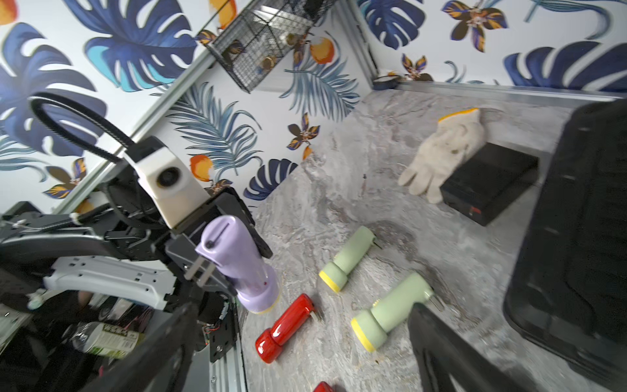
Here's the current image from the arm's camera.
To face the red flashlight at pixel <273, 338> head-on, the hand should translate 56 millimetres to the left and 302 millimetres down.
To line the gripper up with the black case at pixel <495, 176>, it needs to move 272 millimetres to the right.
Aligning the TCP with the glove at pixel <458, 139> requires a shift to the right.
